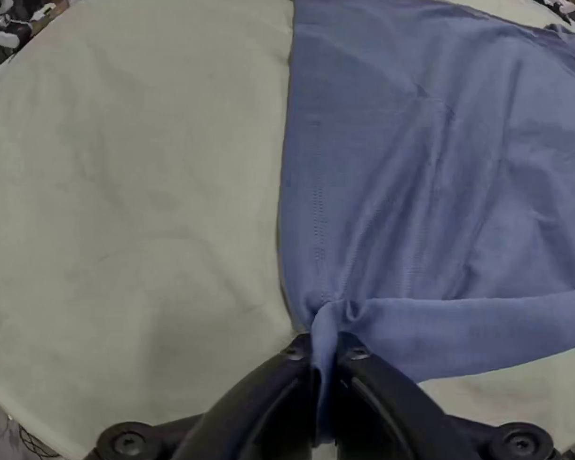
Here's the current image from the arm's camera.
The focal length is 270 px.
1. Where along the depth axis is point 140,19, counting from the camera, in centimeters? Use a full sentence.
Looking through the camera, point 140,19 is about 25.3 centimeters away.
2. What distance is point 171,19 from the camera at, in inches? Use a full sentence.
The camera sees point 171,19 at a depth of 9.4 inches.
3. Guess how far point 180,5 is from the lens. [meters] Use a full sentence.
Measured from the camera, point 180,5 is 0.261 meters away.
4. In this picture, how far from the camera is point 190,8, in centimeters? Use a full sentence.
Point 190,8 lies at roughly 25.0 centimeters from the camera.
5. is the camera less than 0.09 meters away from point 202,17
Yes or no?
No
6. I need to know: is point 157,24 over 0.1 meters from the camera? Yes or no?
Yes
